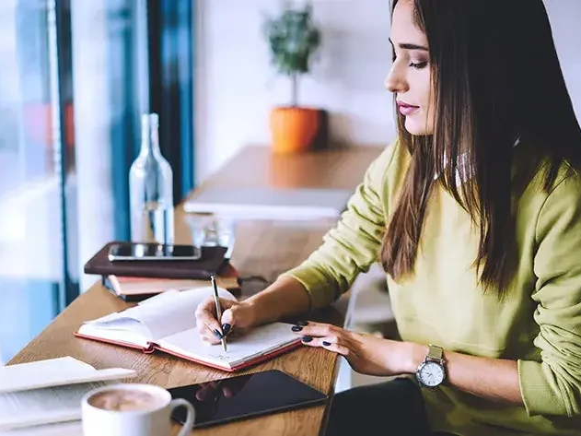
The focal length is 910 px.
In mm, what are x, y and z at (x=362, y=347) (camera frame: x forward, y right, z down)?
(1325, 104, 187)

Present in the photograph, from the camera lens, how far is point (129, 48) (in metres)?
2.89

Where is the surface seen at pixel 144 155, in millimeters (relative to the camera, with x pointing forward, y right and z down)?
(1880, -303, -130)

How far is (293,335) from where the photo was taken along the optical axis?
4.38ft

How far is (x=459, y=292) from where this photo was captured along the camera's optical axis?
140cm

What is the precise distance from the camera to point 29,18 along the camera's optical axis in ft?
6.95

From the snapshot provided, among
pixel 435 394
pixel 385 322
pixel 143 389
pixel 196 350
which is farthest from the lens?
pixel 385 322

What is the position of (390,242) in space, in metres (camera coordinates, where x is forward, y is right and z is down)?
(1.49, 0.16, 0.04)

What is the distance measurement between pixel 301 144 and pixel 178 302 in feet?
5.29

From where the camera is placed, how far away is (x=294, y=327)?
136cm

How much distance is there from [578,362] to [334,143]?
6.18 ft

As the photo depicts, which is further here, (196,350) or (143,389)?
(196,350)

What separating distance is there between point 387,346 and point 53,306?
128cm

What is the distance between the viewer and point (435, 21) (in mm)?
1290

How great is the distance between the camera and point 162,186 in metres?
1.90

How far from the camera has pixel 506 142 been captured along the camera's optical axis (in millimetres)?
1332

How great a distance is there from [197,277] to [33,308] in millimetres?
886

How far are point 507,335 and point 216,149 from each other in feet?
6.23

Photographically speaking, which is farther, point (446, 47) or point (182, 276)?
point (182, 276)

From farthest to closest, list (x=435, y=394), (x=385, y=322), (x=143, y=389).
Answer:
1. (x=385, y=322)
2. (x=435, y=394)
3. (x=143, y=389)

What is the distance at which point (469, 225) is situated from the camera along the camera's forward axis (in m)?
1.39

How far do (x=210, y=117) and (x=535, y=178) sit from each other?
1.90 metres

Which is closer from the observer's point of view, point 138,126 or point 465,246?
point 465,246
